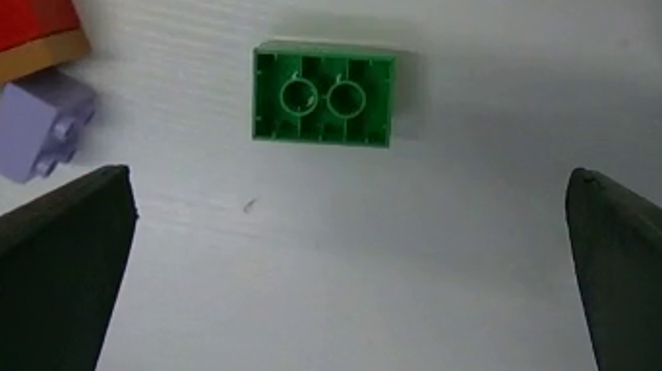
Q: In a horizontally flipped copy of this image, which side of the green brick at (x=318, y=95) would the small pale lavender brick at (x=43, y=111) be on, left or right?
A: right
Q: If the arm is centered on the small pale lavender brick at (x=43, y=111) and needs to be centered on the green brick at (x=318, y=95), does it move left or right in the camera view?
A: right
